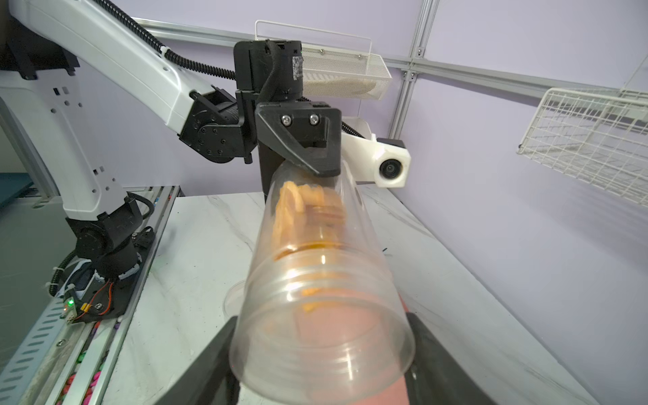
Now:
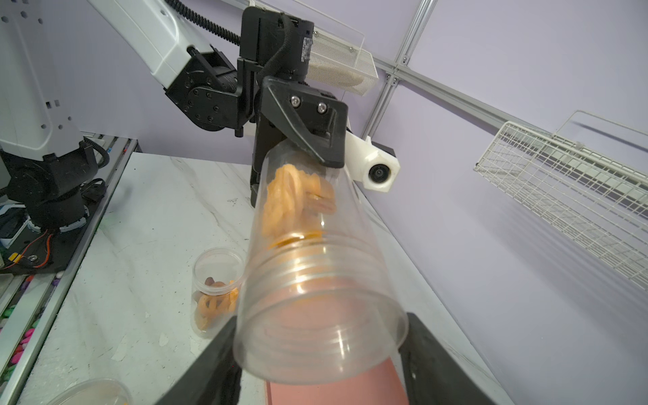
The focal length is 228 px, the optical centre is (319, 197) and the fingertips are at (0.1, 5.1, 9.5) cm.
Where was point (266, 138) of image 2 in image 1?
[269, 160]
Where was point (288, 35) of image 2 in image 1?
[275, 59]
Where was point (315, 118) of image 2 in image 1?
[310, 131]
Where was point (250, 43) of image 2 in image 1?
[244, 75]
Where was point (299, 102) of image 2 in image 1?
[291, 119]
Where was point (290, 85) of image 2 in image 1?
[282, 105]
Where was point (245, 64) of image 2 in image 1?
[243, 95]
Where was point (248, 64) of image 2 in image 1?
[246, 94]
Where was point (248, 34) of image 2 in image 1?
[241, 67]
